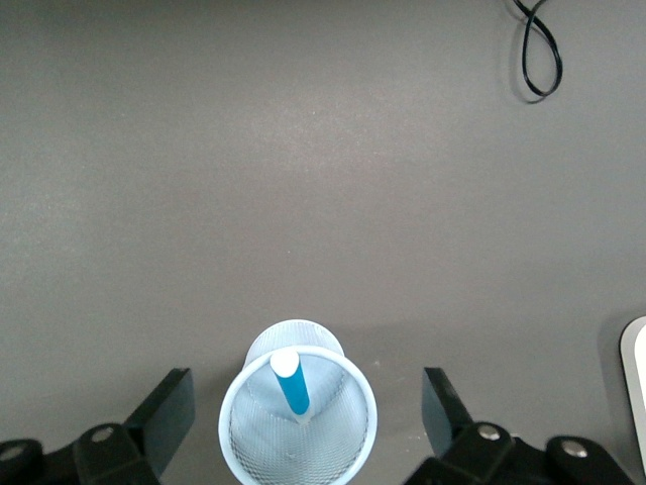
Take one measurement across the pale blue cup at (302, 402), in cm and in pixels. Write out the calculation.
True size ~ 8.6 cm
Edges: (223, 402), (375, 402)
Apparent size = 375 - 223 = 152 px
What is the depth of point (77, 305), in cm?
29.1
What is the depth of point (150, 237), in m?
0.299
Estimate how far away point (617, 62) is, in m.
0.358
